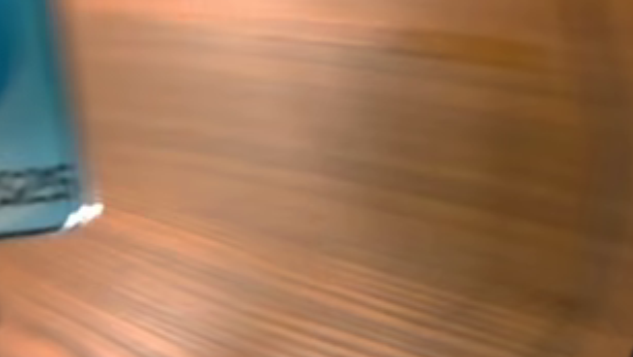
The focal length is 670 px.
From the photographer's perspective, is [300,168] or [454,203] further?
[300,168]

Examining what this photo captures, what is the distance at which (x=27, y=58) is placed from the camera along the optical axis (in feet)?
0.457

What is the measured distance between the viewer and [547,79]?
338 mm

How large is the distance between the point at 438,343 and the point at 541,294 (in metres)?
0.063

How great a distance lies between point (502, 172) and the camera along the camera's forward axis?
1.153ft

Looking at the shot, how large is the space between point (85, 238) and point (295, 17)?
222 mm

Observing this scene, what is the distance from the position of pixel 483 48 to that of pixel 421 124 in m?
0.052

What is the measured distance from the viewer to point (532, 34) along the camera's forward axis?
1.112ft

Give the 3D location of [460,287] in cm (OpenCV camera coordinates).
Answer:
(7.7, 5.8, 36.6)

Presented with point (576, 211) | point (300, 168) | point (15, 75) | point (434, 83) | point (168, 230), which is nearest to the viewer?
point (15, 75)

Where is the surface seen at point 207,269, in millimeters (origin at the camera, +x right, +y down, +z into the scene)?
(-70, 58, 435)

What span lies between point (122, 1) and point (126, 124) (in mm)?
85

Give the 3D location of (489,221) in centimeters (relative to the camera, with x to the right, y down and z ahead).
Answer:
(9.1, 2.2, 35.6)

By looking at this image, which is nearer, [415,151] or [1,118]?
[1,118]

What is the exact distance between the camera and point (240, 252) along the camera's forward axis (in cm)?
42.4

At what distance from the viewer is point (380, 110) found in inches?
14.84

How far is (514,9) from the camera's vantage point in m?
0.342

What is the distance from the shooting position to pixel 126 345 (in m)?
0.469

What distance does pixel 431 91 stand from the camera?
1.194ft

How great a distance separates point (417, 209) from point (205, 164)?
0.465 feet

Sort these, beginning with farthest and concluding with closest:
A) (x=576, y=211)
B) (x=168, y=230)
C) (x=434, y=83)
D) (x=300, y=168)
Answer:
(x=168, y=230)
(x=300, y=168)
(x=434, y=83)
(x=576, y=211)

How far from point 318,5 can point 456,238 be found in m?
0.155

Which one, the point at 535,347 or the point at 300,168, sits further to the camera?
the point at 300,168
